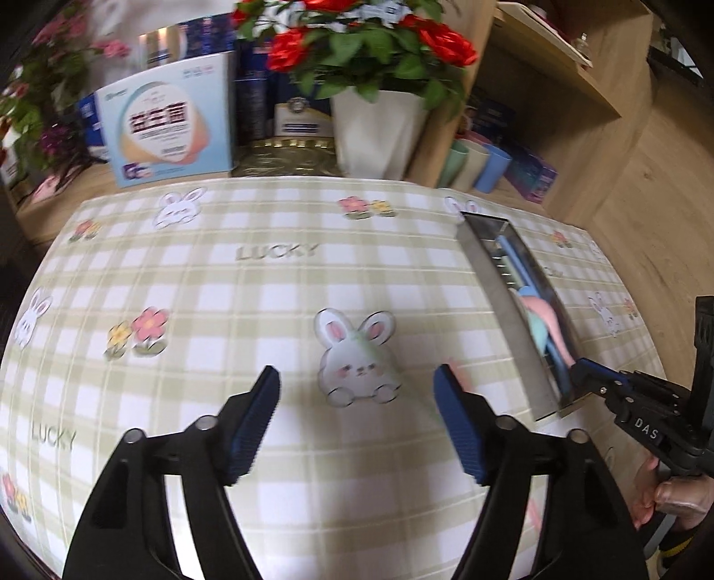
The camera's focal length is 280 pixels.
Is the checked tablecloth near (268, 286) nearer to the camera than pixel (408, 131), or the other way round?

the checked tablecloth near (268, 286)

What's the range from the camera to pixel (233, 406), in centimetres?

7.7 centimetres

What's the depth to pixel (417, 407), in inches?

8.5 inches

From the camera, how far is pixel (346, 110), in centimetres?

34.5 centimetres

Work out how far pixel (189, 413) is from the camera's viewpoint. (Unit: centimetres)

17.8 centimetres

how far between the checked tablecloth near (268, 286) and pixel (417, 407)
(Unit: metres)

0.183 metres

